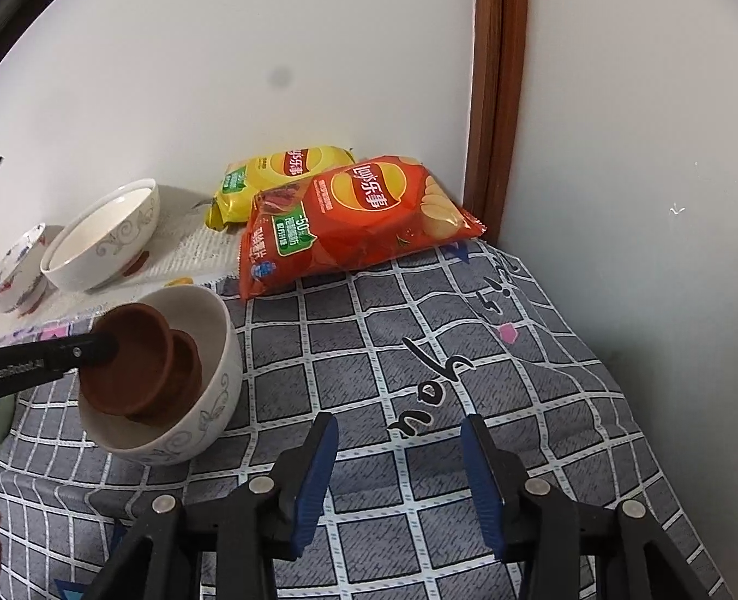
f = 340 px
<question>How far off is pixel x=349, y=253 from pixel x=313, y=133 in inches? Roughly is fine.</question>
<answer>11</answer>
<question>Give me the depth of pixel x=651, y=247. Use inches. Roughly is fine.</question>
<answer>9</answer>
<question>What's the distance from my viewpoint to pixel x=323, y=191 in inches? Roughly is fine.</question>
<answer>11</answer>
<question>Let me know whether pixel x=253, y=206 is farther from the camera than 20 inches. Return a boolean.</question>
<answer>False</answer>
